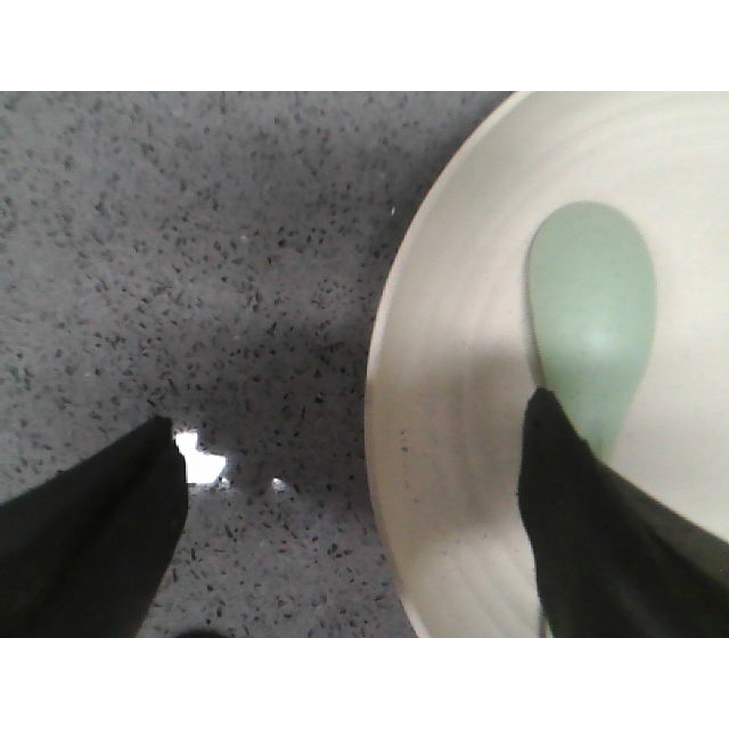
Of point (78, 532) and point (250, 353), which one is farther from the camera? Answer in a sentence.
It's point (250, 353).
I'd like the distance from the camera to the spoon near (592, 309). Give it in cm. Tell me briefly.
Roughly 16.6 centimeters.
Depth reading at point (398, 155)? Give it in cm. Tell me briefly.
Roughly 17.4 centimeters.
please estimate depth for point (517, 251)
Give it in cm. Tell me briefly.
16.9 centimeters or so.
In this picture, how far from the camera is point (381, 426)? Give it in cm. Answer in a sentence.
The camera is 15.5 centimeters from point (381, 426).
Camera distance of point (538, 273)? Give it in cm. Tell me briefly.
16.7 centimeters.
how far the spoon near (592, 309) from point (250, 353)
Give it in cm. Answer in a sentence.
They're about 10.3 centimeters apart.
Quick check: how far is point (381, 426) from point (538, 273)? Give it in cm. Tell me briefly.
Around 6.5 centimeters.
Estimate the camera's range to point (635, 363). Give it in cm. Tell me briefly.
Around 16.7 centimeters.
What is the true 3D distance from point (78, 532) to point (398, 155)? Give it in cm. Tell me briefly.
Roughly 13.9 centimeters.
